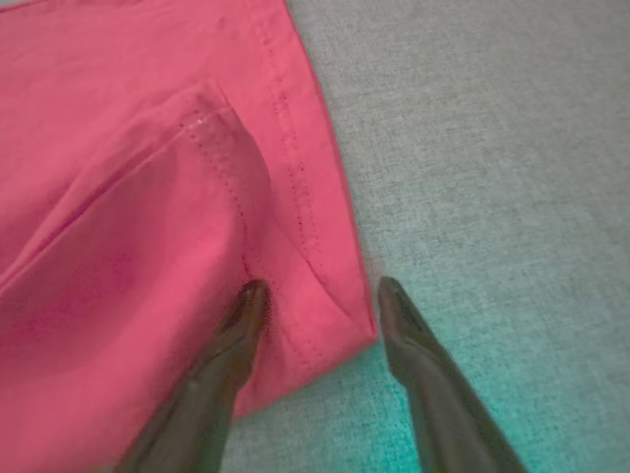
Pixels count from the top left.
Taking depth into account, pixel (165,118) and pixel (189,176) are 16 mm apart.
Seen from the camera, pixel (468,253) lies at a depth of 106 mm.
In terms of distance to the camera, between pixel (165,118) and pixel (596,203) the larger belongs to pixel (596,203).
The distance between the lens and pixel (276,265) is 101 mm.
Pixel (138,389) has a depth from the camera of 80 mm.
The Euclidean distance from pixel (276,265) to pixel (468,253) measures 63 mm.
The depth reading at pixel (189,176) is 90 mm.
